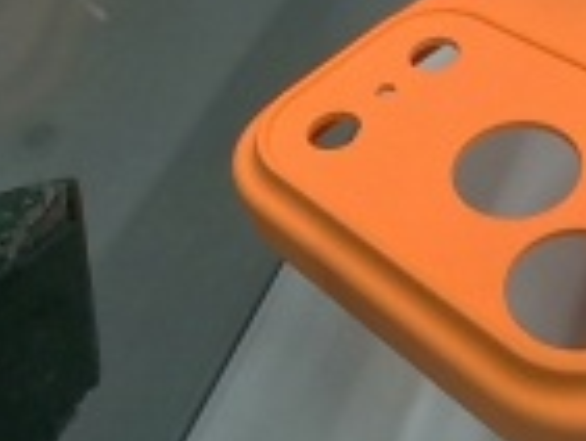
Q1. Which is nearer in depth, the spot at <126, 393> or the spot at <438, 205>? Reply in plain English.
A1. In this photo, of the spot at <126, 393> and the spot at <438, 205>, the one closer to the camera is the spot at <438, 205>.

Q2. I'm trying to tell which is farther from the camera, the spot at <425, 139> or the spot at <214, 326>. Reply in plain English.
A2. Between the spot at <425, 139> and the spot at <214, 326>, the one lying at greater depth is the spot at <214, 326>.

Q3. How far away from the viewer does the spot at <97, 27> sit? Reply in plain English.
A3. Looking through the camera, the spot at <97, 27> is about 135 mm away.

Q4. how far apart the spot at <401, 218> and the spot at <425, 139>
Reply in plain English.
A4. Taking depth into account, the spot at <401, 218> and the spot at <425, 139> are 14 mm apart.

